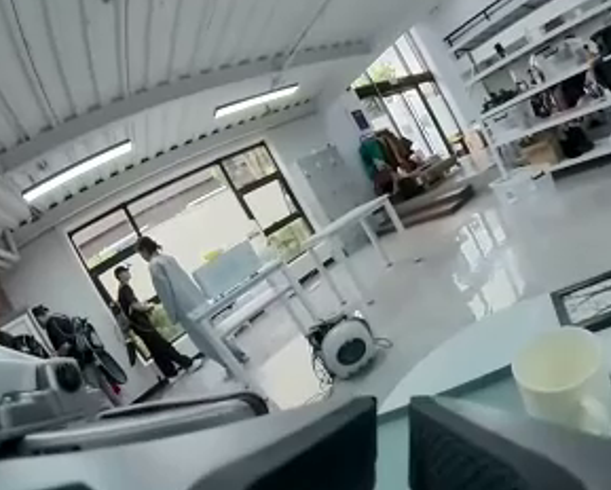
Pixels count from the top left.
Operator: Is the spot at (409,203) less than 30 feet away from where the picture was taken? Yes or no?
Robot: Yes.
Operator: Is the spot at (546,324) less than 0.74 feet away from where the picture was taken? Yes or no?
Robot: No.
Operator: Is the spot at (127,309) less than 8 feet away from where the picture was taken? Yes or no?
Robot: No.
